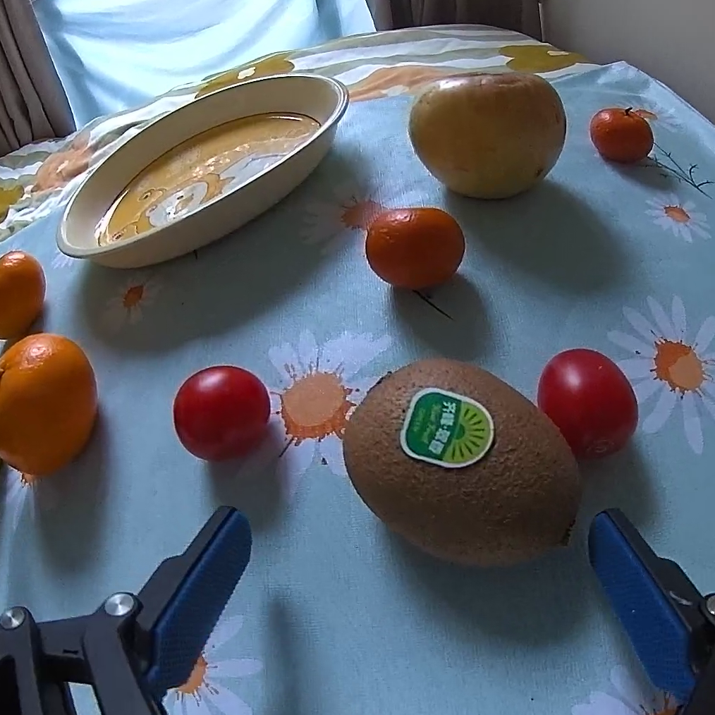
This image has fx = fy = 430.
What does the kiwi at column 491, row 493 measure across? About 6.1 cm.
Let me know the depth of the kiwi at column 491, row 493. About 9.3 cm.
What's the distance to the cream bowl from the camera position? About 23.4 cm.
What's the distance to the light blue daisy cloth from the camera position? About 10.1 cm.
